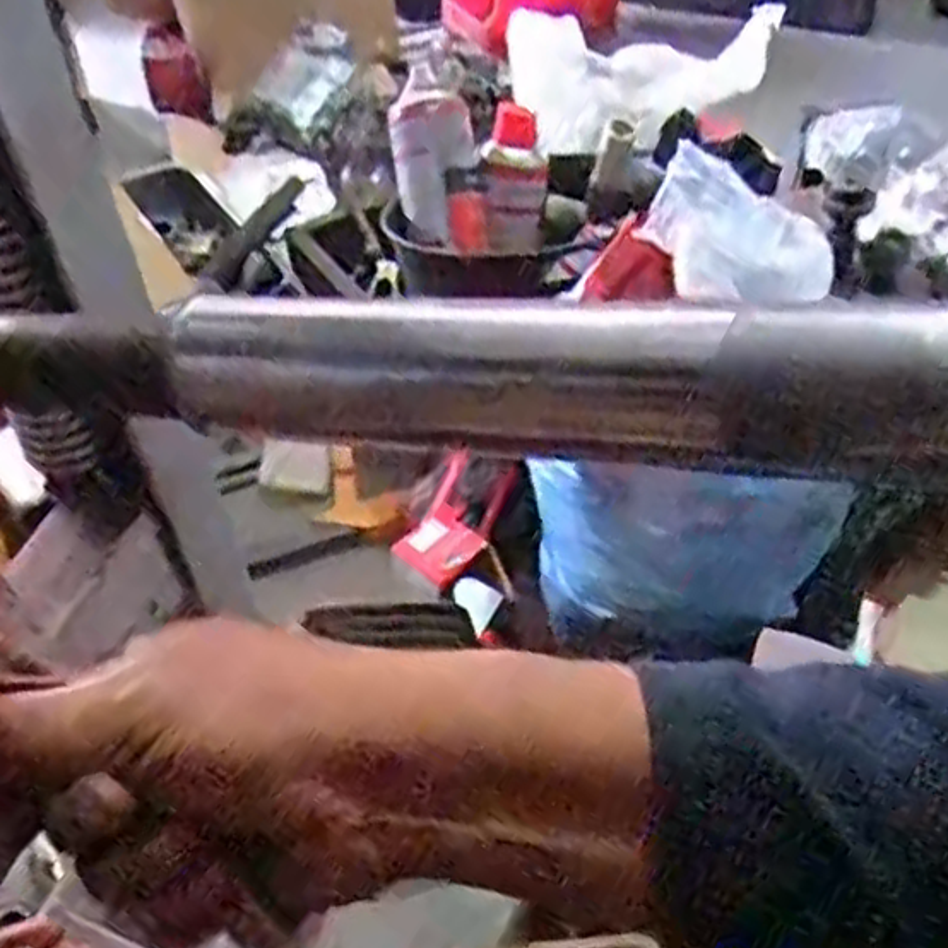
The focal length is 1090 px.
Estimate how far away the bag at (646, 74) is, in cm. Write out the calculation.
Edge pixels: (510, 81), (765, 74)
Real size ≈ 27.2 cm
Size in the image = √((765 − 510)² + (81 − 74)²) = 255 px
Depth = focal length × real size ÷ size in the image = 1090 × 27.2 ÷ 255 = 116.3 cm
